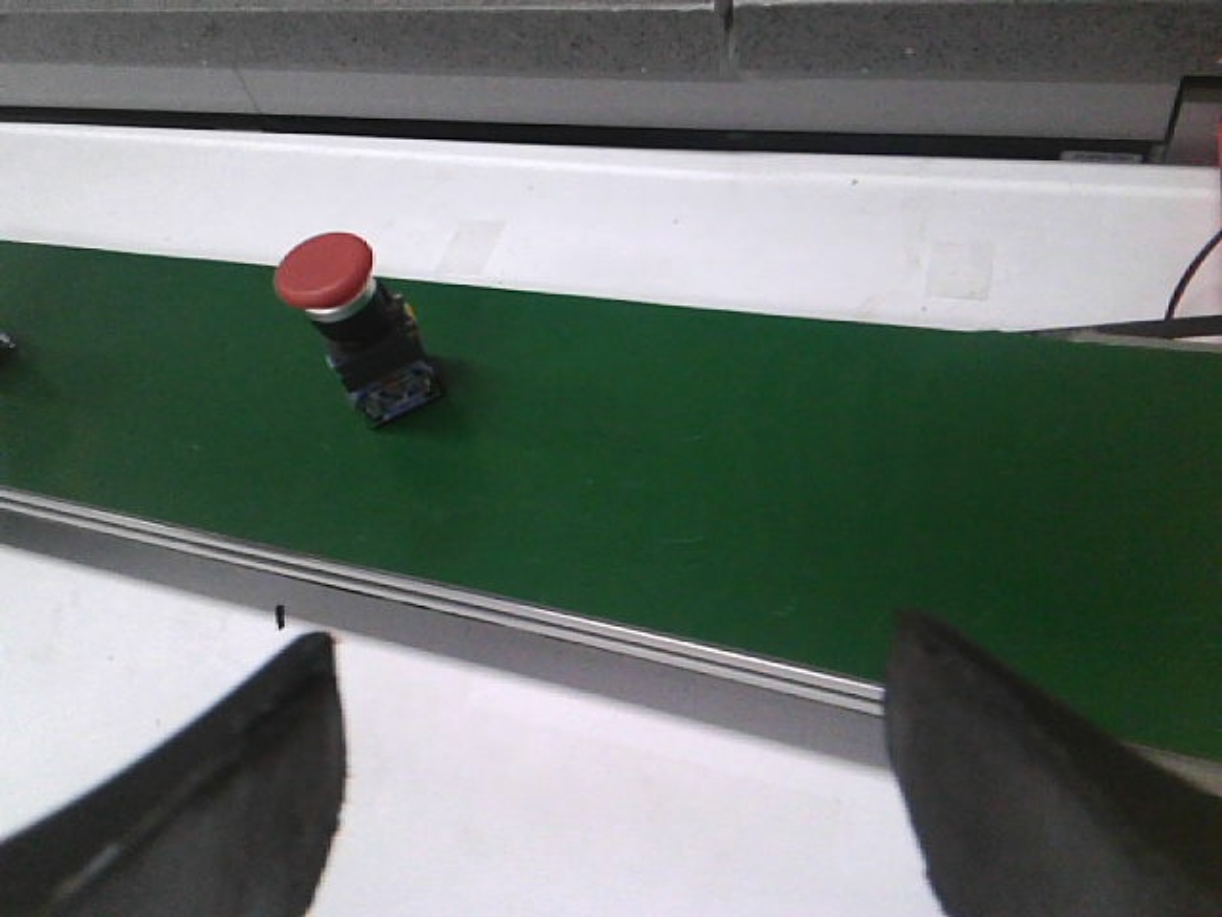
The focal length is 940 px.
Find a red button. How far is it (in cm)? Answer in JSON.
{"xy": [325, 272], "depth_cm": 32.6}
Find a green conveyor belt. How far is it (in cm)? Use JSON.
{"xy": [728, 478], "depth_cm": 33.9}
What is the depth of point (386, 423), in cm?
38.9
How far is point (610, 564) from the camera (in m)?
0.328
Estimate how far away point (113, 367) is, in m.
0.451
